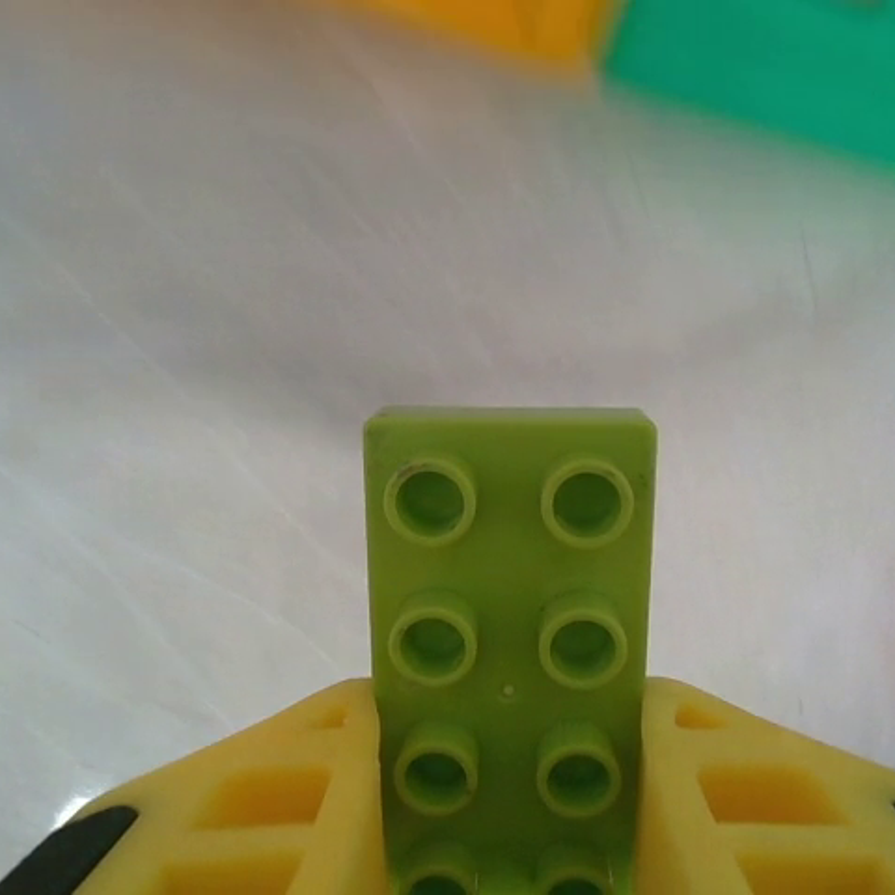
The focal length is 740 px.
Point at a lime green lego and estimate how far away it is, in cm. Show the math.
Position in the image: (509, 517)
Endpoints: (373, 651), (646, 651)
Apparent size = 646 − 373 = 273 px
Physical size ≈ 2.9 cm
Distance = focal length × physical size / apparent size = 740 × 2.9 / 273 = 7.9 cm
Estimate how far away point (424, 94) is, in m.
0.17
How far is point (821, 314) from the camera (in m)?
0.18
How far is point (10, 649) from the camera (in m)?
0.16
